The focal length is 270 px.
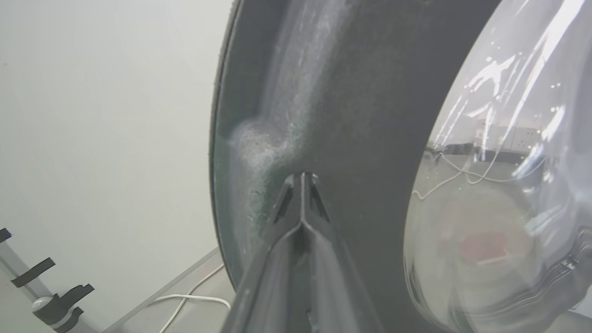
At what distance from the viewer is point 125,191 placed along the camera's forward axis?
700 millimetres

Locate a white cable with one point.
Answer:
(178,304)

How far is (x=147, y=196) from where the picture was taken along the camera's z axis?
724 millimetres

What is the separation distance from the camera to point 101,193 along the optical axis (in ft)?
2.195

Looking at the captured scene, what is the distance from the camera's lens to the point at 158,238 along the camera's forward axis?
0.764m

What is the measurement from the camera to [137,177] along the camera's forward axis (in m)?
0.703

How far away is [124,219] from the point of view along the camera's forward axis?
0.712 metres

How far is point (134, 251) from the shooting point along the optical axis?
736 mm
